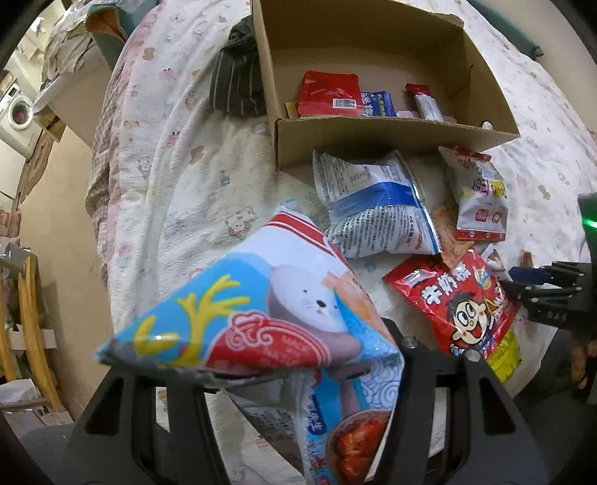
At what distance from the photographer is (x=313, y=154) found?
0.615 feet

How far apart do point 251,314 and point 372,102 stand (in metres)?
0.25

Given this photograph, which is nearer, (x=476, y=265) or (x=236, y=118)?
(x=476, y=265)

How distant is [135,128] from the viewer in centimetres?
20.6

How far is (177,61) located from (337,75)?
0.764 feet

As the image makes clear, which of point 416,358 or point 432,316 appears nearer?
point 416,358

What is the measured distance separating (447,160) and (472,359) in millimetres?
211

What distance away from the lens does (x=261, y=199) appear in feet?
0.68

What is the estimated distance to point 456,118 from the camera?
24.7 cm

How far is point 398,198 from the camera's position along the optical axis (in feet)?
0.52

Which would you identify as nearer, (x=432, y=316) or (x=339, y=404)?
(x=339, y=404)

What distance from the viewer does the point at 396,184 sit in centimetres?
16.1

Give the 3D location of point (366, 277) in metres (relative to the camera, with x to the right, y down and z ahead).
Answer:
(0.057, 0.033, 0.191)

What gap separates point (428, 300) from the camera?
16.2cm

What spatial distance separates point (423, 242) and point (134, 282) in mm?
268

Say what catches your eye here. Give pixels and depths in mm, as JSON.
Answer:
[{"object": "cardboard box", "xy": [373, 138], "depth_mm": 168}, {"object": "blue seal-print snack bag", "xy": [276, 310], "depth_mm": 63}, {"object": "bed", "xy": [179, 157], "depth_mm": 219}]

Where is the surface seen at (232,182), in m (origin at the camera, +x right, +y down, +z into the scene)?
(-0.067, -0.056, 0.214)

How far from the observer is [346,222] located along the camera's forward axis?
0.533 ft
